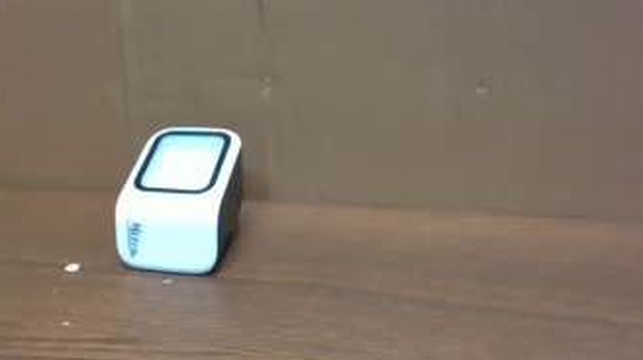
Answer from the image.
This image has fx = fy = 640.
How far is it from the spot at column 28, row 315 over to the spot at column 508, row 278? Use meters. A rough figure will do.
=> 0.37 m
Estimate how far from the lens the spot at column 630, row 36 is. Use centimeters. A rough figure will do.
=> 58 cm
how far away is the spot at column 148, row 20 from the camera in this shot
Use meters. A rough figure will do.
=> 0.63 m
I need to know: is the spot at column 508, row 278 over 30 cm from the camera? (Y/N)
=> Y
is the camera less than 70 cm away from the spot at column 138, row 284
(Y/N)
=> Y
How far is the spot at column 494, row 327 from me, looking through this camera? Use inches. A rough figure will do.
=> 18 in
